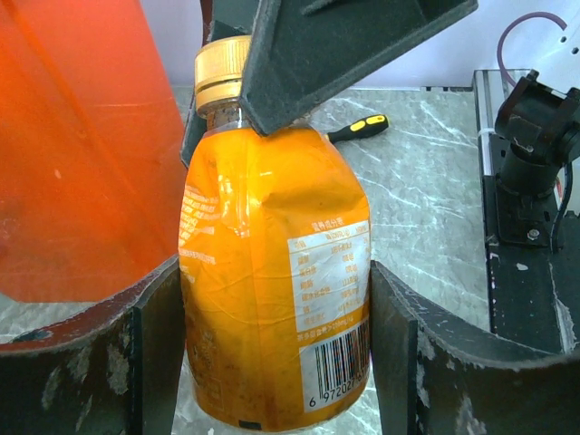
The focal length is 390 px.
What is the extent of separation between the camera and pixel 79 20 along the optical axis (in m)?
0.31

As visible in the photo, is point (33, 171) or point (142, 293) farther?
point (33, 171)

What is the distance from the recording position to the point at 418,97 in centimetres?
67.3

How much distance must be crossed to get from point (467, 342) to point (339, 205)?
0.189 ft

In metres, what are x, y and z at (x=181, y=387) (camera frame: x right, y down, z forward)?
(-0.113, 0.177, 0.407)

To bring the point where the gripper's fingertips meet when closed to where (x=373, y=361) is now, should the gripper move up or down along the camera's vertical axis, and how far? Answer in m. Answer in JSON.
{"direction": "down", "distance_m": 0.029}

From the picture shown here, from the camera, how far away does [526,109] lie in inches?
15.99

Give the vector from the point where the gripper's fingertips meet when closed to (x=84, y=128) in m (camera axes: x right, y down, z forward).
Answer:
(-0.165, -0.091, 0.173)

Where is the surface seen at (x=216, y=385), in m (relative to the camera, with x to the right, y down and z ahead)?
(-0.022, 0.050, 0.116)

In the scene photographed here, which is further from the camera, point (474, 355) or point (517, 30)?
point (517, 30)

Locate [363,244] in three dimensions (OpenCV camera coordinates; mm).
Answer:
(24, 9, 127)

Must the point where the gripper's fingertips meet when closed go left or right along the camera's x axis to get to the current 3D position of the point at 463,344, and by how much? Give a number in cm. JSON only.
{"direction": "right", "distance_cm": 3.4}

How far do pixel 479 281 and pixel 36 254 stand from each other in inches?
18.93

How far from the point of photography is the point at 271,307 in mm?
108

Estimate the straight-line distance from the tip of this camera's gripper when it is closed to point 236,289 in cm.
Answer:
4.2

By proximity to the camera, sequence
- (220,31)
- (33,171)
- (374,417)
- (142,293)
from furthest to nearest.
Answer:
(374,417)
(33,171)
(220,31)
(142,293)

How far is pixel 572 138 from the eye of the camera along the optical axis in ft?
1.27

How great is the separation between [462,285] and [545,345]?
9.5cm

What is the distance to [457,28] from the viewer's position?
0.65 m

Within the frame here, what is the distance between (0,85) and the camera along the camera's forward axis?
0.26m

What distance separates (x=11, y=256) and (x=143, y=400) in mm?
420

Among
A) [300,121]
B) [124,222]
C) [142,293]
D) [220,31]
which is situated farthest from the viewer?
[124,222]

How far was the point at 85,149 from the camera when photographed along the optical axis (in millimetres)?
327

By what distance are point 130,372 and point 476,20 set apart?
73.8 cm

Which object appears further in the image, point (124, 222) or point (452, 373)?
point (124, 222)

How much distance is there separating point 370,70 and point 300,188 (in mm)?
41

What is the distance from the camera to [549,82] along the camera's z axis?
15.60 inches
